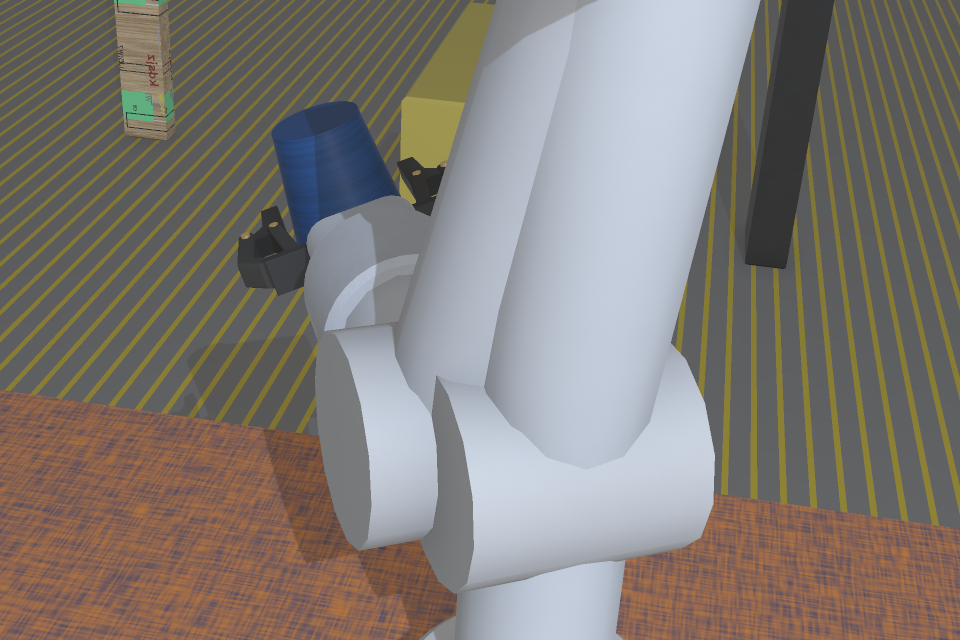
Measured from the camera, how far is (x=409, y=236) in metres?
0.556

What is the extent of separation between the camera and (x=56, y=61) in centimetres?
316.5

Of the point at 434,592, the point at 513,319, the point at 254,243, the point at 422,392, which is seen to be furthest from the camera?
the point at 254,243

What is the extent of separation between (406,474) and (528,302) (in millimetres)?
85

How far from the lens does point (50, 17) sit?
345.8 cm

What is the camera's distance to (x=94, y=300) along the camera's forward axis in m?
2.168

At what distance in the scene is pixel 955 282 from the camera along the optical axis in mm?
2385

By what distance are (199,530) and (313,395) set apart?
4.309 feet

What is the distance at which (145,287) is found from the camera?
7.266ft

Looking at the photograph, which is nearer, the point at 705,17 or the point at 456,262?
the point at 705,17

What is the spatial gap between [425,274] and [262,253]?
270 millimetres

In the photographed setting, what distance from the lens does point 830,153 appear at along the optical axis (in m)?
2.903

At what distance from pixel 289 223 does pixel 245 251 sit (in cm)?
181.8

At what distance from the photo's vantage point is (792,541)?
661 millimetres

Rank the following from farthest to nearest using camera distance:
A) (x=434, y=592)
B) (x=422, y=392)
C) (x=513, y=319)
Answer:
(x=434, y=592), (x=422, y=392), (x=513, y=319)

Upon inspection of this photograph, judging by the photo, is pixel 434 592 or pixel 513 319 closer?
pixel 513 319

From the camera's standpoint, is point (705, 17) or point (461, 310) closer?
point (705, 17)

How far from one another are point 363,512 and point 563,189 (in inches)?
5.86

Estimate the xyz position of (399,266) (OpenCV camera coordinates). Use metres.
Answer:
(-0.032, -0.021, 0.536)

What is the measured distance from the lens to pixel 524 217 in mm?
383

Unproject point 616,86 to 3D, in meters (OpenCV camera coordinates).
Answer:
(0.035, -0.059, 0.343)

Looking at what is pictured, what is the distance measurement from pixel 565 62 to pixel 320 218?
362mm

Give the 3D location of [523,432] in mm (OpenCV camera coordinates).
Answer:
(14, 35, 424)
